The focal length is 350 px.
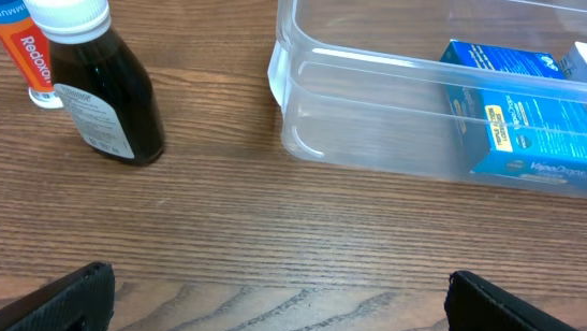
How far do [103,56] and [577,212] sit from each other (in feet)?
1.006

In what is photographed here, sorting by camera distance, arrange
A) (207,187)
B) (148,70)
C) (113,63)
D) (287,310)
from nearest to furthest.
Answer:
1. (113,63)
2. (287,310)
3. (207,187)
4. (148,70)

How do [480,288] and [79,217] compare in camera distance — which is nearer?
[480,288]

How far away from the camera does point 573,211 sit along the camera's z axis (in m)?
0.244

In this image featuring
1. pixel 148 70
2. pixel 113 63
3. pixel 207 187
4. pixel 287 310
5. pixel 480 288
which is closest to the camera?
pixel 480 288

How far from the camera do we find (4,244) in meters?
0.181

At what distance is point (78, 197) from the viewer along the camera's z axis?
7.92 inches

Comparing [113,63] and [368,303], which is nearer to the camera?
[113,63]

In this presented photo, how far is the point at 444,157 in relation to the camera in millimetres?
224

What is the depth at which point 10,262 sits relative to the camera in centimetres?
17.7

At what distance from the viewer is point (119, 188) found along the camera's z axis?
208 millimetres

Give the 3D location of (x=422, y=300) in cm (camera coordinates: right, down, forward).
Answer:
(7.2, 7.5, 19.7)

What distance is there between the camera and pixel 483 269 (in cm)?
21.2

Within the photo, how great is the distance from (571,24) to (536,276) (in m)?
0.308

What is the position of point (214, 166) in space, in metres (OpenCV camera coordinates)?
(-0.052, 0.000, 0.225)

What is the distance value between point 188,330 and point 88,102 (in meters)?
0.124

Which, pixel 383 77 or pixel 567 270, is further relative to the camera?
pixel 567 270

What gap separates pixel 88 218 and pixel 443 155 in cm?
21.6

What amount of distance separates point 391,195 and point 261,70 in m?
0.139

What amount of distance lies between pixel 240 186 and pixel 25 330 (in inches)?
6.26

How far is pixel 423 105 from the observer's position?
0.600 feet

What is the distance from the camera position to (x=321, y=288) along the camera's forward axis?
7.60 inches

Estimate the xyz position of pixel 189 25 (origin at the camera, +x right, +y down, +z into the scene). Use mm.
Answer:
(-90, -122, 297)
